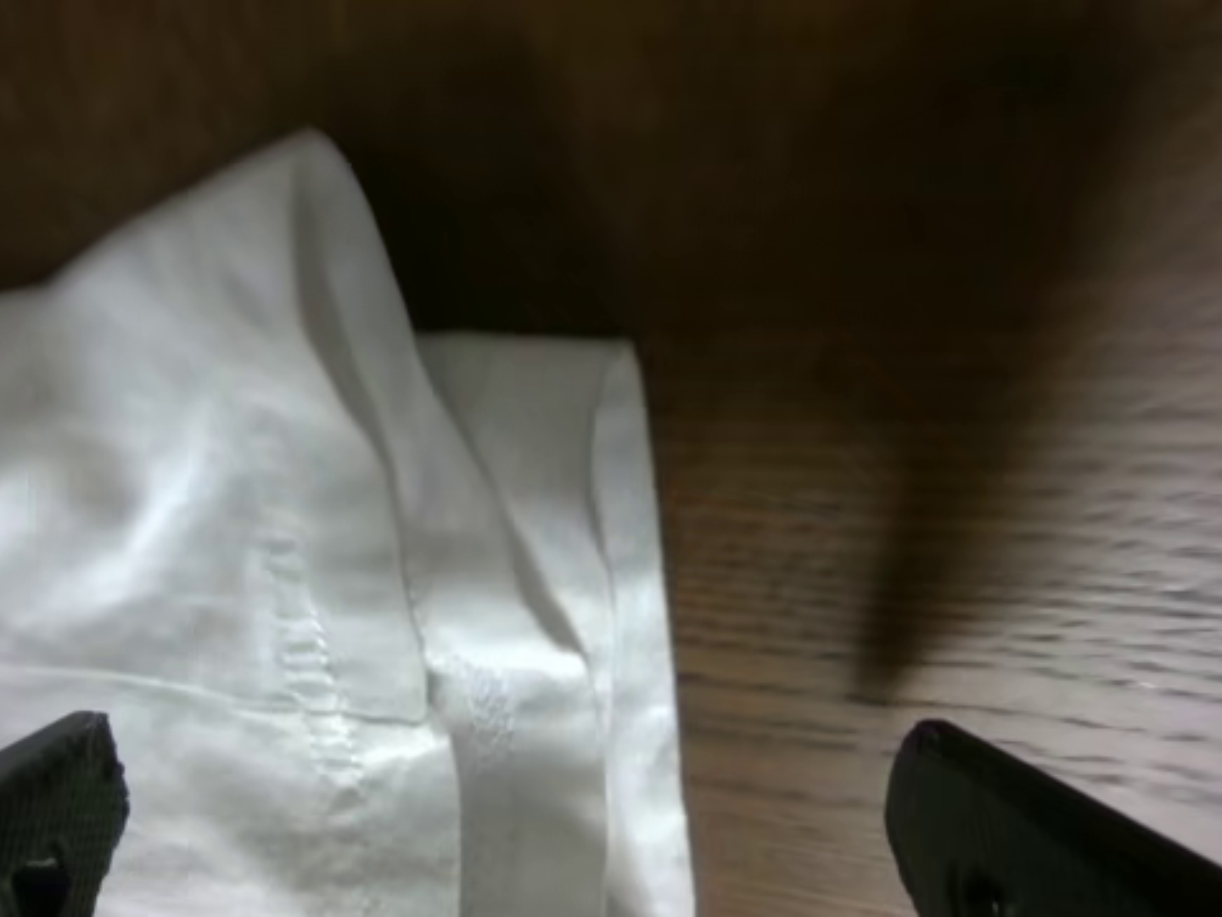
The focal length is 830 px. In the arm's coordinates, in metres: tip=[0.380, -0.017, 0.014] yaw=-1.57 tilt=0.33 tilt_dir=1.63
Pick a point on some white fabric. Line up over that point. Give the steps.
White fabric: pixel (120, 492)
Going straight down, the gripper lands at: (557, 644)
Error right in the image ≈ -0.071 m
Error up in the image ≈ 0.011 m
Image right, in the arm's axes = (cos(yaw), sin(yaw)) = (cos(-1.57), sin(-1.57)) = (0.001, -1.000)
Image up, in the arm's axes = (-sin(yaw), cos(yaw)) = (1.000, 0.001)
Move = error right × image right + error up × image up = -0.071 × (0.001, -1.000) + 0.011 × (1.000, 0.001) = (0.011, 0.071) m
New position = tip + move = (0.380, -0.017) + (0.011, 0.071) = (0.391, 0.054) m
Distance to move = √(0.011² + 0.071²) = 0.072 m
Lined up before moving (within 0.02 m)? 0.072 ≥ 0.02, so no
